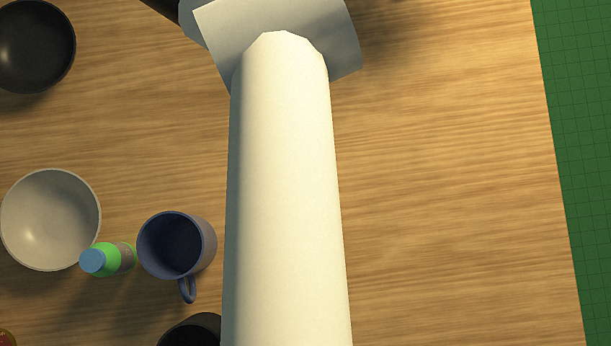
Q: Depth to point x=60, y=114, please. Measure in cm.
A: Close to 93 cm.
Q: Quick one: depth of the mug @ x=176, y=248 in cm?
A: 90 cm.
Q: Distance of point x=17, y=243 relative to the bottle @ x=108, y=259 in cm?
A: The distance is about 17 cm.
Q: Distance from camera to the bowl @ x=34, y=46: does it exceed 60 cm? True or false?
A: true
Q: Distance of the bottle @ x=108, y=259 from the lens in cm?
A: Looks like 81 cm.
